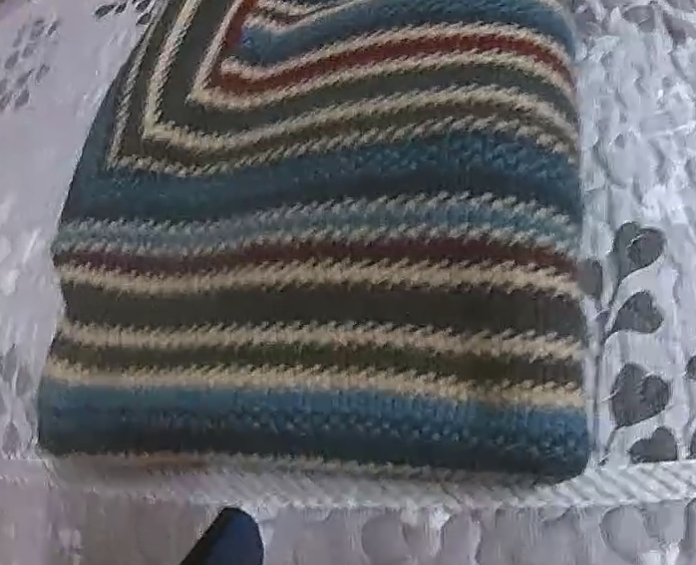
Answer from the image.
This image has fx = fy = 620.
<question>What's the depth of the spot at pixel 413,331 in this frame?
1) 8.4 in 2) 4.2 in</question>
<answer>1</answer>
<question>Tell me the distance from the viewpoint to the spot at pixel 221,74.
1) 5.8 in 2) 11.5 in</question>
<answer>2</answer>
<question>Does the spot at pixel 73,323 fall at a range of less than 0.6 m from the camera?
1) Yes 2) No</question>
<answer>1</answer>
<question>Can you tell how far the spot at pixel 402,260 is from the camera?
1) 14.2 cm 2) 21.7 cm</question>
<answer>2</answer>
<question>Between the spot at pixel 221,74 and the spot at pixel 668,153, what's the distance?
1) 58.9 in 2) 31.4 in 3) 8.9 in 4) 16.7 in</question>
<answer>3</answer>
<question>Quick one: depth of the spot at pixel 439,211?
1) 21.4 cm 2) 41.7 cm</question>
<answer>1</answer>
